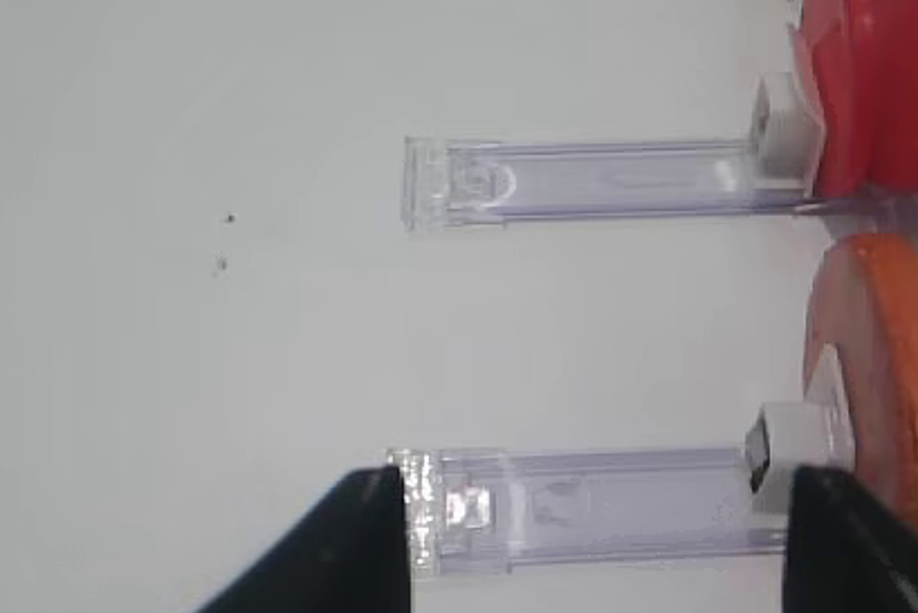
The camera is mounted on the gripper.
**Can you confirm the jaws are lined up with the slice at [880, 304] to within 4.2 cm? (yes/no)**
no

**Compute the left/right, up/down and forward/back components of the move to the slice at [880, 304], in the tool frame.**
right: 6.8 cm, then down: 3.4 cm, then forward: 13.3 cm

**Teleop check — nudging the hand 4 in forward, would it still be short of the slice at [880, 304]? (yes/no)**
yes

